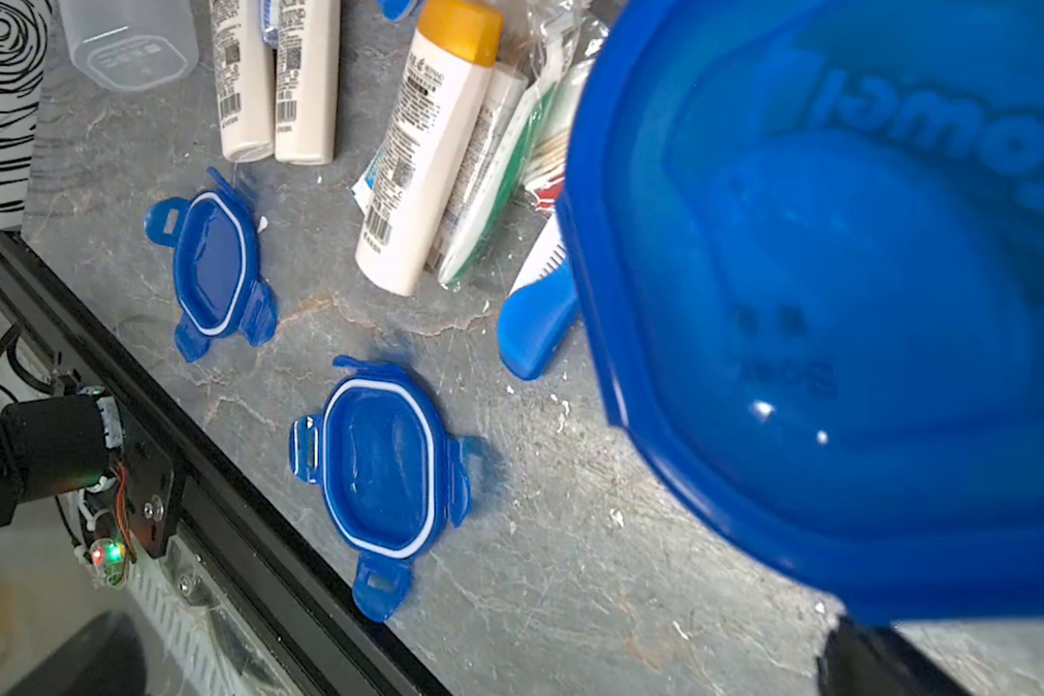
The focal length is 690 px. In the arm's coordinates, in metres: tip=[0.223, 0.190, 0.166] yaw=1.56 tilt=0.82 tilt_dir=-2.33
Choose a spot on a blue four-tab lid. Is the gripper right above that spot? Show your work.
Blue four-tab lid: at (1025, 204)
Going straight down, the gripper lands at: (796, 451)
Offset right in the image ≈ 0.059 m
Offset up in the image ≈ 0.055 m
Image right, in the arm's axes = (cos(yaw), sin(yaw)) = (cos(1.56), sin(1.56)) = (0.011, 1.000)
Image up, in the arm's axes = (-sin(yaw), cos(yaw)) = (-1.000, 0.011)
Move = offset right × image right + offset up × image up = 0.059 × (0.011, 1.000) + 0.055 × (-1.000, 0.011) = (-0.054, 0.060) m
New position = tip + move = (0.223, 0.190) + (-0.054, 0.060) = (0.169, 0.250) m
Distance to move = √((-0.054)² + 0.060²) = 0.081 m
Lined up (within 0.02 m)? 0.081 ≥ 0.02, so no
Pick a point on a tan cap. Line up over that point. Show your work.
Tan cap: at (461, 24)
Going straight down, the gripper lands at: (796, 451)
Offset right in the image ≈ -0.106 m
Offset up in the image ≈ 0.139 m
Image right, in the arm's axes = (cos(yaw), sin(yaw)) = (cos(1.56), sin(1.56)) = (0.011, 1.000)
Image up, in the arm's axes = (-sin(yaw), cos(yaw)) = (-1.000, 0.011)
Move = offset right × image right + offset up × image up = -0.106 × (0.011, 1.000) + 0.139 × (-1.000, 0.011) = (-0.140, -0.104) m
New position = tip + move = (0.223, 0.190) + (-0.140, -0.104) = (0.083, 0.086) m
Distance to move = √((-0.140)² + (-0.104)²) = 0.174 m
Lined up before moving (within 0.02 m)? 0.174 ≥ 0.02, so no
